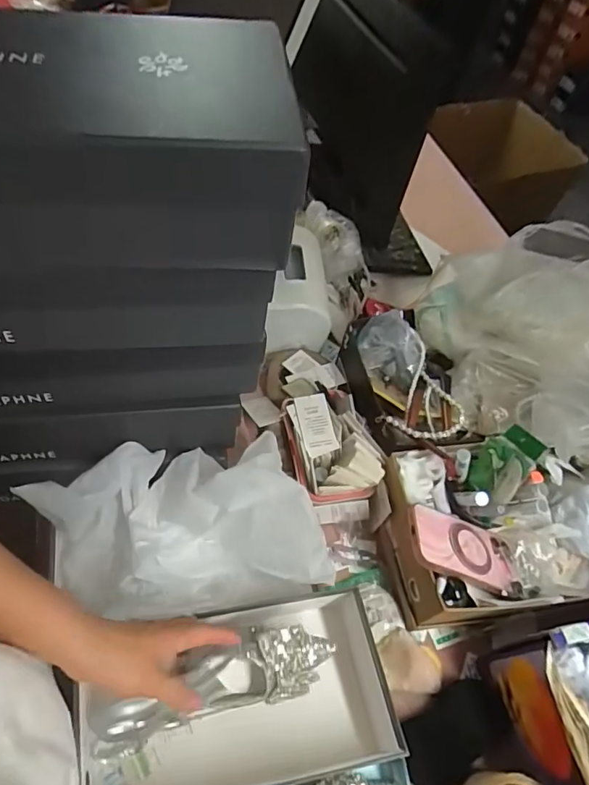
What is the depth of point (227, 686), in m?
0.482
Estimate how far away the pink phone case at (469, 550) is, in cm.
55.7
